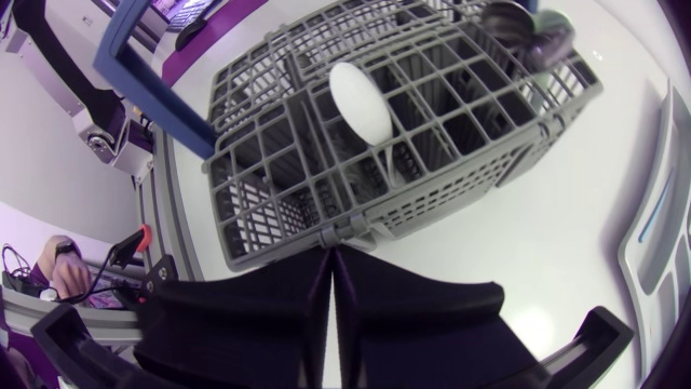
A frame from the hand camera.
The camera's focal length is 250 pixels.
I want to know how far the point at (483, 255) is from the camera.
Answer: Estimated at 16.4 cm.
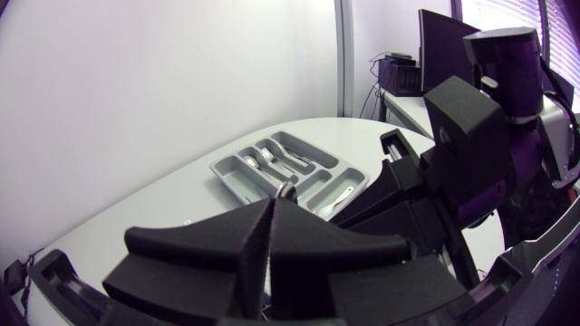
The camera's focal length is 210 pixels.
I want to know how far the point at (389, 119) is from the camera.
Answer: Estimated at 137.7 cm.
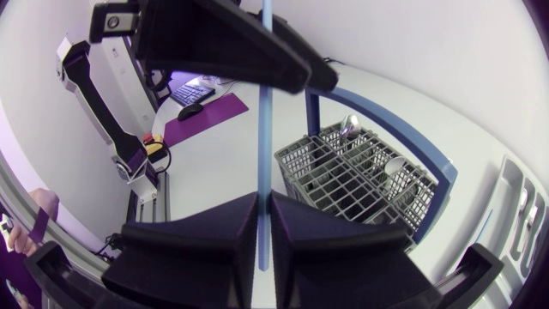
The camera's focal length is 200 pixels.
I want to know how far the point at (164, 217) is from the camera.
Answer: Estimated at 35.7 cm.
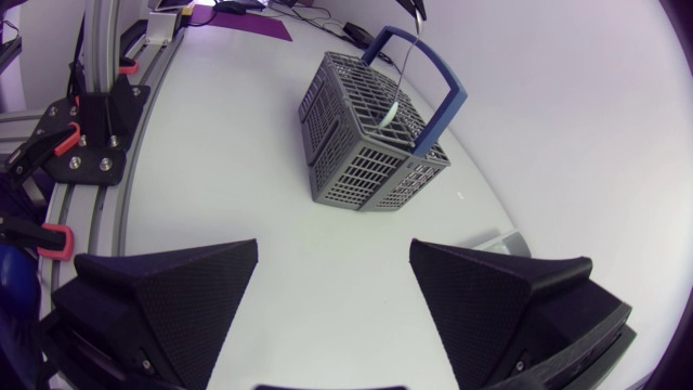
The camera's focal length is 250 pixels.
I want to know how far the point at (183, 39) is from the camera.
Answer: Estimated at 41.6 cm.
